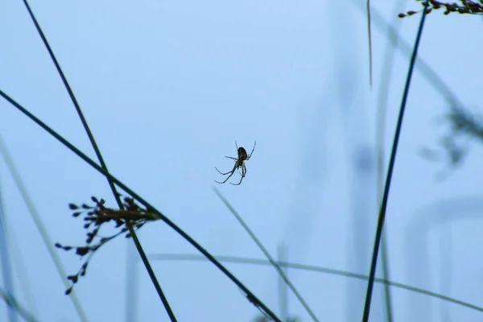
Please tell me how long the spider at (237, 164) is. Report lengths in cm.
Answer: 1.8
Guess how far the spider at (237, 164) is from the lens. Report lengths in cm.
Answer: 31.1
